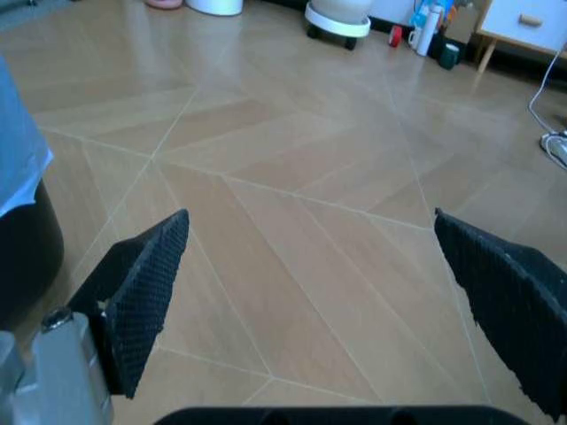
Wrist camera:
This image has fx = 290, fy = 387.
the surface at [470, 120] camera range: 4.3 ft.
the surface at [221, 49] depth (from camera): 4.5 ft.
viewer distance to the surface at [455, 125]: 4.2 ft.
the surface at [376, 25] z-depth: 6.7 ft.
